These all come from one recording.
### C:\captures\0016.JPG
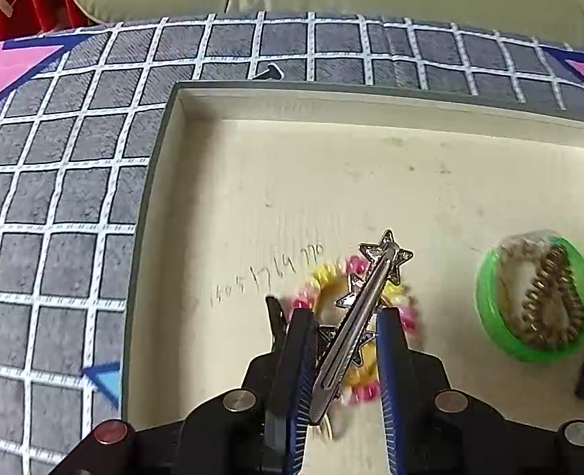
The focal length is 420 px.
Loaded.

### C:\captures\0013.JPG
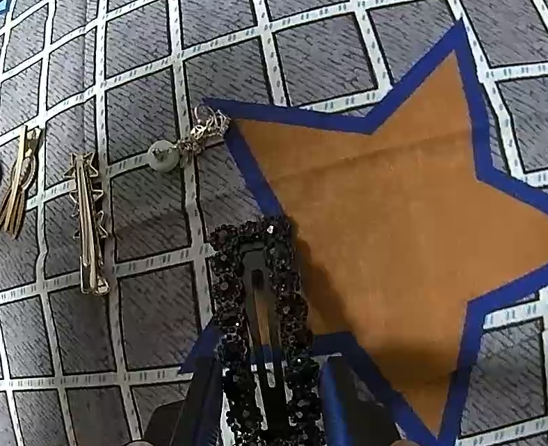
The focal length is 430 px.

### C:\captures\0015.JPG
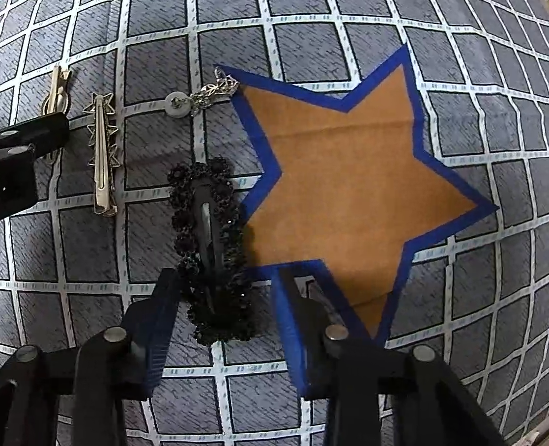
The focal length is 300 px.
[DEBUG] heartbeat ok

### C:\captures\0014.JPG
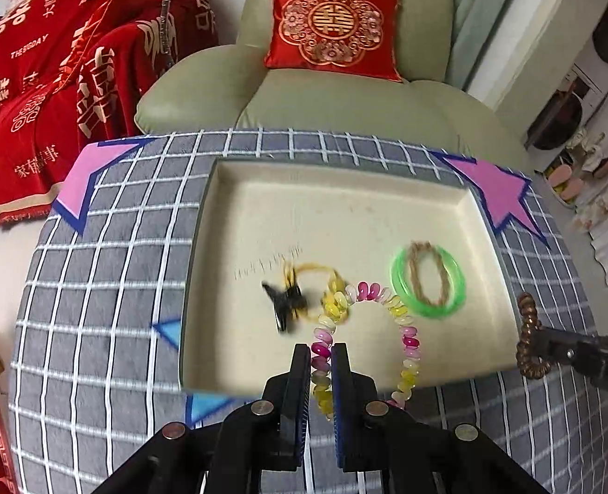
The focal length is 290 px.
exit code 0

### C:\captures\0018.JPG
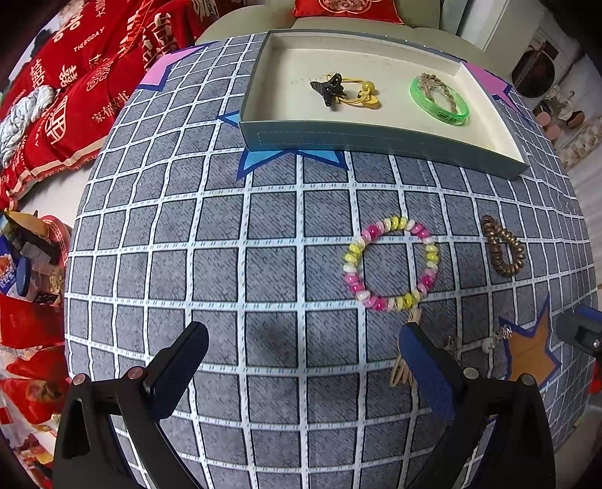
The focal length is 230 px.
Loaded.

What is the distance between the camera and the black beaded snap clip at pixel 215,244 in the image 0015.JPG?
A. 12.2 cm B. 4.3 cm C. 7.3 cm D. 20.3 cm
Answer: A. 12.2 cm
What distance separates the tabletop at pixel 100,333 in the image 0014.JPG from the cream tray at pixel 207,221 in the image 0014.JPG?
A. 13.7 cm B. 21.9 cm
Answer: A. 13.7 cm
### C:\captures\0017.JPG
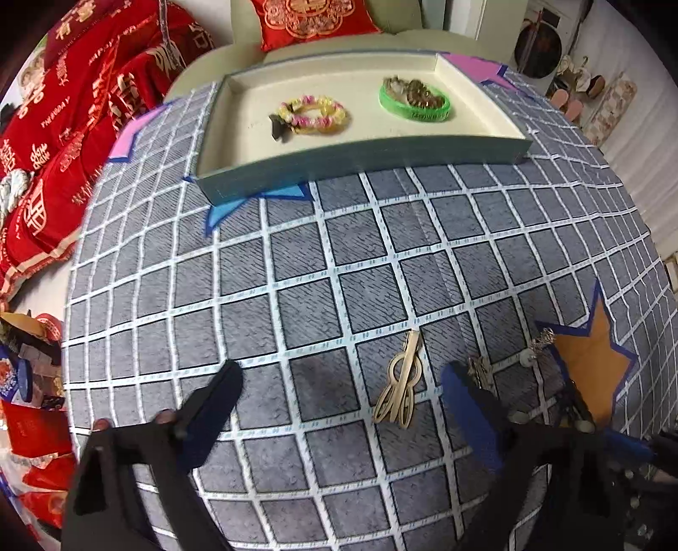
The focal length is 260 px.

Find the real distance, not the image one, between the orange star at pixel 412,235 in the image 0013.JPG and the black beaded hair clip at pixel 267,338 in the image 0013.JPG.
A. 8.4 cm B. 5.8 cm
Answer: B. 5.8 cm
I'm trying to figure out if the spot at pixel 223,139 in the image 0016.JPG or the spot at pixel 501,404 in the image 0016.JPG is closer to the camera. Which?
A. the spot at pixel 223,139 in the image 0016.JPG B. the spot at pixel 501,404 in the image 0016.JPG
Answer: B. the spot at pixel 501,404 in the image 0016.JPG
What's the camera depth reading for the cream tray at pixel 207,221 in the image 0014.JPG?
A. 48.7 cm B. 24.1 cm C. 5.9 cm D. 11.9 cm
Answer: B. 24.1 cm
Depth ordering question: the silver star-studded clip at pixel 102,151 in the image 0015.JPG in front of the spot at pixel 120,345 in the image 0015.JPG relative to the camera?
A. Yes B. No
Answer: B. No
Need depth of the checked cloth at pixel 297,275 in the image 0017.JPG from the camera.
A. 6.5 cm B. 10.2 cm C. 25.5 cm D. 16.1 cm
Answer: D. 16.1 cm
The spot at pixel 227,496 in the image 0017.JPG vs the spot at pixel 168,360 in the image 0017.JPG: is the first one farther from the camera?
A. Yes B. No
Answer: B. No
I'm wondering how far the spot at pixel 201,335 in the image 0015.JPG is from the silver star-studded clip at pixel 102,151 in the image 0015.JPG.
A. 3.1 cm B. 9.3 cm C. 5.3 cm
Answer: B. 9.3 cm
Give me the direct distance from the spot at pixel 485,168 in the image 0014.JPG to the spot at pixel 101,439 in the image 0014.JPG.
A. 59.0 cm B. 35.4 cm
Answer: A. 59.0 cm
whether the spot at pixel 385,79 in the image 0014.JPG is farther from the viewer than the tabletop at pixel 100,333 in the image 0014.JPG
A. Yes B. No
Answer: A. Yes
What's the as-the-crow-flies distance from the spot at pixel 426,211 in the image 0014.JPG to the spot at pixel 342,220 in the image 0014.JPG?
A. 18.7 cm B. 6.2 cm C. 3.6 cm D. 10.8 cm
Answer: D. 10.8 cm
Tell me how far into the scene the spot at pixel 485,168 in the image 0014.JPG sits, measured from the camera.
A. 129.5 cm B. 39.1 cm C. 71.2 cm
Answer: B. 39.1 cm
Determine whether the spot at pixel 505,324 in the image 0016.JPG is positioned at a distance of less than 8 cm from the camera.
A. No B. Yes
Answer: A. No
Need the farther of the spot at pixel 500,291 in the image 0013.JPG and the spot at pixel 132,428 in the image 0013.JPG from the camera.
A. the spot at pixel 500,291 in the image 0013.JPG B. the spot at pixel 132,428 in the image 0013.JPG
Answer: B. the spot at pixel 132,428 in the image 0013.JPG
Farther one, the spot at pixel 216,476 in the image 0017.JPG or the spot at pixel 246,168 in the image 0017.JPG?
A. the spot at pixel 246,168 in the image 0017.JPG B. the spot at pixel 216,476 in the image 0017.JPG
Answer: A. the spot at pixel 246,168 in the image 0017.JPG
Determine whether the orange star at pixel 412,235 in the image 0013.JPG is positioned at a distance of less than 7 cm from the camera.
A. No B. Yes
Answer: A. No
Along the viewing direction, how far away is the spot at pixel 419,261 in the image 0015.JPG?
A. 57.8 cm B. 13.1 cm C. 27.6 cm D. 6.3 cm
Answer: B. 13.1 cm
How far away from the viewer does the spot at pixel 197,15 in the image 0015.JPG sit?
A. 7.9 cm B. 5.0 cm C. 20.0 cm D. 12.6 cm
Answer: D. 12.6 cm
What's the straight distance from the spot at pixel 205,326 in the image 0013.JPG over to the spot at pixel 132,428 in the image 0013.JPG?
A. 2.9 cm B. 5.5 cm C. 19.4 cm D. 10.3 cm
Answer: B. 5.5 cm
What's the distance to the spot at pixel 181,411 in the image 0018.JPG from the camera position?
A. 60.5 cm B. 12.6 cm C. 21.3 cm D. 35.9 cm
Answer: B. 12.6 cm
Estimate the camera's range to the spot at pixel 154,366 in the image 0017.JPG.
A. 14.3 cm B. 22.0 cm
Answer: A. 14.3 cm
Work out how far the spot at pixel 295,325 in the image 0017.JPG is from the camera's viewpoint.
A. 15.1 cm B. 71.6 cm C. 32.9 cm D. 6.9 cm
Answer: A. 15.1 cm
